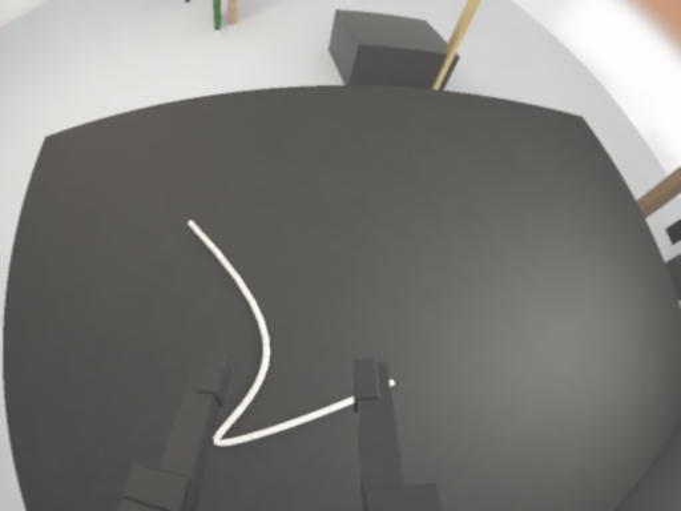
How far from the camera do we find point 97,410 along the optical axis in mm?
258

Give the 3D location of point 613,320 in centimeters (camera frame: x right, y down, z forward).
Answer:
(51.9, 12.2, 43.6)

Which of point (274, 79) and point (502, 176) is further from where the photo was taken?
point (274, 79)

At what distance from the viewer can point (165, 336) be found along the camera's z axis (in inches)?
12.35

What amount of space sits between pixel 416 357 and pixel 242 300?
0.214m

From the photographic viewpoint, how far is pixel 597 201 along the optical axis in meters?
0.567

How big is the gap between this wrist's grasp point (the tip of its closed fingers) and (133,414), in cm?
27.7

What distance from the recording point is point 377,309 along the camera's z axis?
372 millimetres

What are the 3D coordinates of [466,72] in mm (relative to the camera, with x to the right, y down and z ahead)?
(871, -1268, 1829)

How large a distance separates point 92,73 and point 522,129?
222.5 cm

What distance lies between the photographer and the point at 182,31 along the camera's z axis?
5.140ft

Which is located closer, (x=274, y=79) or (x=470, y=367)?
(x=470, y=367)

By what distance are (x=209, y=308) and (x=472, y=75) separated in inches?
89.08

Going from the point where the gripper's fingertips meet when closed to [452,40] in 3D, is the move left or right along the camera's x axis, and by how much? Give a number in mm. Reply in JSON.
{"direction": "right", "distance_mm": 583}

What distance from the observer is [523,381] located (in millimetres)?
362

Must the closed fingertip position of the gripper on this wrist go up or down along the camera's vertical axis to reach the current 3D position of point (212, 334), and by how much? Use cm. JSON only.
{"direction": "down", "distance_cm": 3.8}

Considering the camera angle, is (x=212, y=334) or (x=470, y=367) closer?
(x=212, y=334)

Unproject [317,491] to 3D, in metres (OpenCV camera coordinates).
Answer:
(-0.025, 0.252, 0.273)

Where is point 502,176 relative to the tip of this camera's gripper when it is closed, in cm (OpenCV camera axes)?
(31.8, -19.4, 38.2)

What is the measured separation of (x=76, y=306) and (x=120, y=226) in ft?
0.402

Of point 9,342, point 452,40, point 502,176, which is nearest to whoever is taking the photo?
point 9,342

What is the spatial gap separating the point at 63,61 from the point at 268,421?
267.0 cm

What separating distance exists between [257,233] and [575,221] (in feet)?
1.940

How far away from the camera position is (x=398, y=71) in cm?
140.6

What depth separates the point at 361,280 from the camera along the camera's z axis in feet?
1.260

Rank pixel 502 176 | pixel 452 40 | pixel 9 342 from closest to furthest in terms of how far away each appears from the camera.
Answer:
pixel 9 342, pixel 502 176, pixel 452 40

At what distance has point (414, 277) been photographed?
398mm
